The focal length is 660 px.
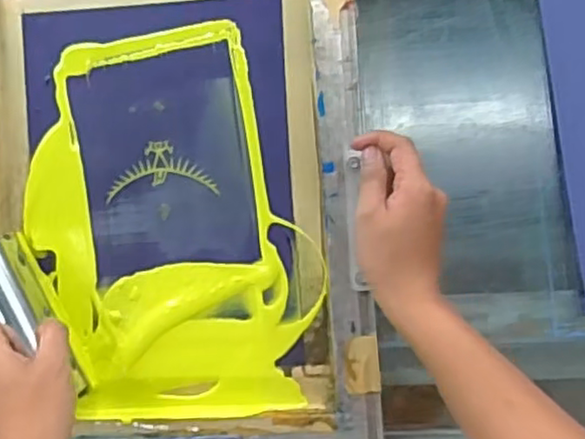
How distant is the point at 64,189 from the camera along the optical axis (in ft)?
1.997

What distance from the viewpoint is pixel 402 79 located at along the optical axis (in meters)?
0.642

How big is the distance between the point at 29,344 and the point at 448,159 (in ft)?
1.313

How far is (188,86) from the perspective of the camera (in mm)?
604

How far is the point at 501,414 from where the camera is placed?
0.408 metres

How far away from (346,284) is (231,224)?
0.117 meters

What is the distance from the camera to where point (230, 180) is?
602mm

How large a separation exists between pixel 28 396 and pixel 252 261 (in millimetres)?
223

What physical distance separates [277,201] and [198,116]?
106 millimetres

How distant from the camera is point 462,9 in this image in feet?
2.123

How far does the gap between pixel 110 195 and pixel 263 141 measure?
151mm

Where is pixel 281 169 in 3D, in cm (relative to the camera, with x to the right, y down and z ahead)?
(-1.0, -4.6, 59.9)

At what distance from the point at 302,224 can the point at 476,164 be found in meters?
0.177

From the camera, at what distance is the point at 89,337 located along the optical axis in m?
0.615

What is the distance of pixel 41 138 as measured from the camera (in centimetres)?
60.9

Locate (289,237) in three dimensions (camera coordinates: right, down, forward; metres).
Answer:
(-0.002, 0.016, 0.600)

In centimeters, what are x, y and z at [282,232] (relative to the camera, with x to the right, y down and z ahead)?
(-0.9, 1.2, 60.0)

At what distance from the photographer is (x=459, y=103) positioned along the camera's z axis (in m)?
0.640
